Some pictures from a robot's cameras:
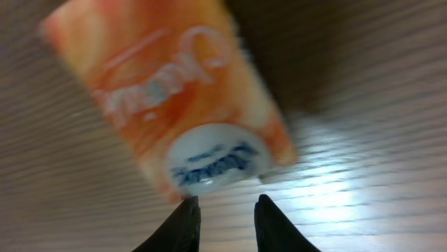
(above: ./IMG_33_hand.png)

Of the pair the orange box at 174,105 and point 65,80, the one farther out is point 65,80.
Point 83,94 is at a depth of 105 millimetres.
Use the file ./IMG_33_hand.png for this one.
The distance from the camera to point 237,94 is 72 millimetres.
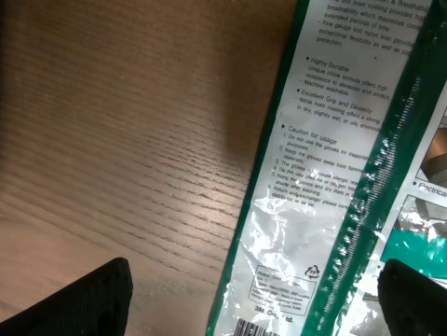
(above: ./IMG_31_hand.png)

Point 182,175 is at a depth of 175 millimetres.
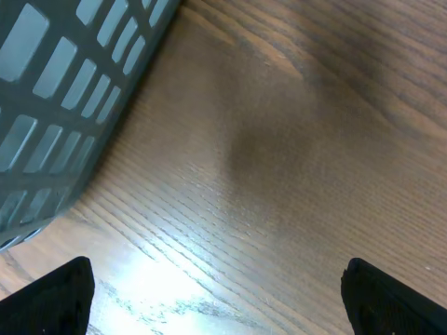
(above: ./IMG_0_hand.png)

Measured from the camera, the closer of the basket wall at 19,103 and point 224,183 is the basket wall at 19,103.
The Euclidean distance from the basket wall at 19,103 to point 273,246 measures 186 millimetres.
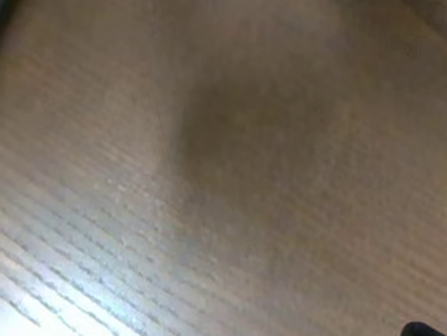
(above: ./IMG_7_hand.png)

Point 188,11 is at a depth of 241 millimetres.
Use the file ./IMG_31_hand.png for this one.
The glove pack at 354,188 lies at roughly 146 millimetres from the camera.
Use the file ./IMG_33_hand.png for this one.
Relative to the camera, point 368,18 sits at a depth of 71 millimetres.
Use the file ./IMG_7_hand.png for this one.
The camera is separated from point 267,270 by 237 millimetres.
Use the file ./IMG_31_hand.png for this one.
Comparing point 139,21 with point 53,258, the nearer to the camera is point 139,21.
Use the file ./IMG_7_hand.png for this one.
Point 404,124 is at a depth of 243 millimetres.
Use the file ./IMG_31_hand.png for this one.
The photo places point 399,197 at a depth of 142 millimetres.
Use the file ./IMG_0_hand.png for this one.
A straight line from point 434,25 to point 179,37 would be 202 millimetres long.
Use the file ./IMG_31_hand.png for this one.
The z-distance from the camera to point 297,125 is 146 millimetres.
